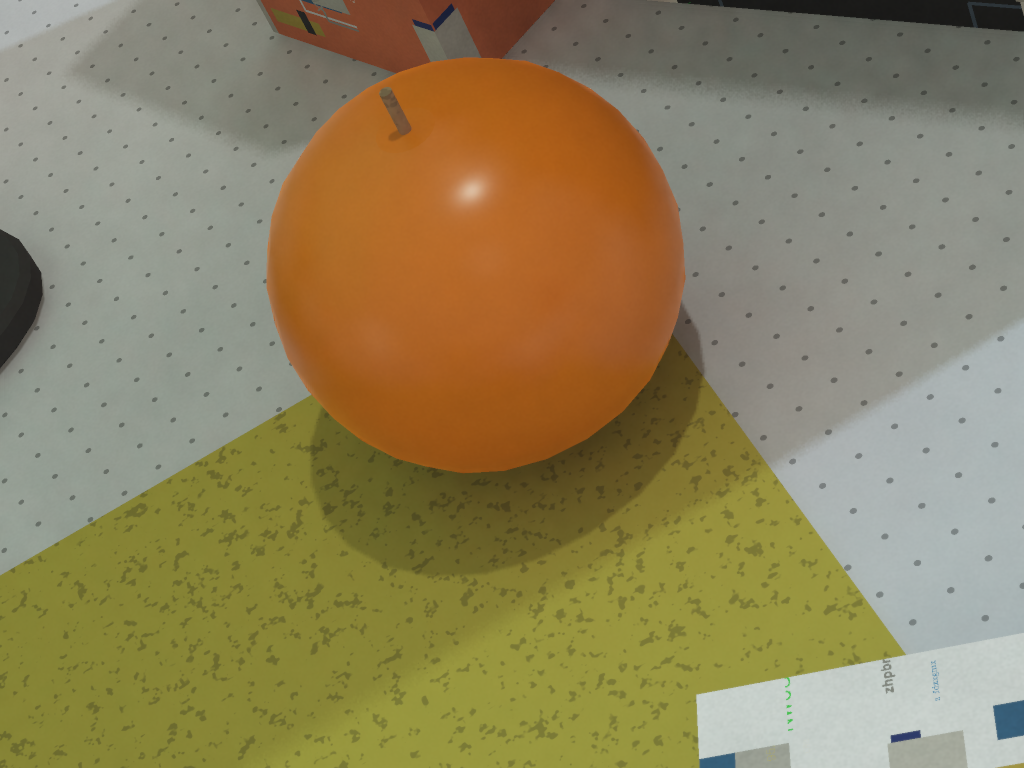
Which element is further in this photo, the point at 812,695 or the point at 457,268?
the point at 457,268

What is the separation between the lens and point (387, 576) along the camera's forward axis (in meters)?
0.502

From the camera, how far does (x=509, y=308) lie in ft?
1.495

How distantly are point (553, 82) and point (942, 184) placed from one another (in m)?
0.094

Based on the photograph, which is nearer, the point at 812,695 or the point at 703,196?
the point at 812,695

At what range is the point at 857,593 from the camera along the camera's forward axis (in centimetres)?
46.0

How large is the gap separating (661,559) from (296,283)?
8.8 centimetres

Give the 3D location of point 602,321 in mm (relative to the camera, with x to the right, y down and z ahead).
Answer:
(17, -12, 463)

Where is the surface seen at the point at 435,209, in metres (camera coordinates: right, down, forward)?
(-0.014, -0.032, 0.457)

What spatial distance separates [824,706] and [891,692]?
1.1 cm

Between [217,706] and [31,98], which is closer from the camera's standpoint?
[217,706]

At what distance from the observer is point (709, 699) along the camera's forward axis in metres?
0.426

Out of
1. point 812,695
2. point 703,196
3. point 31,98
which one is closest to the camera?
point 812,695

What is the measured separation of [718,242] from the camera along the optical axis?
53.3cm

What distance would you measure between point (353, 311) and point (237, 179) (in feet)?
0.493

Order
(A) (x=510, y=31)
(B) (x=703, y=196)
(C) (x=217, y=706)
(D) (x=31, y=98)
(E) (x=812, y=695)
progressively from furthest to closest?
(D) (x=31, y=98) → (A) (x=510, y=31) → (B) (x=703, y=196) → (C) (x=217, y=706) → (E) (x=812, y=695)

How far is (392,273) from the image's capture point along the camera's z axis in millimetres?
457

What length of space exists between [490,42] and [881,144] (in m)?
0.106

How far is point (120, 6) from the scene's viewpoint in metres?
0.668

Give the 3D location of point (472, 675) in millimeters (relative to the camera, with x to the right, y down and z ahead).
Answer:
(-8, 56, 478)

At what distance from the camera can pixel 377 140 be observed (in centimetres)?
46.9

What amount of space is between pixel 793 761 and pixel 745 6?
8.79 inches

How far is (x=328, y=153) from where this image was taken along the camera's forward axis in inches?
18.71
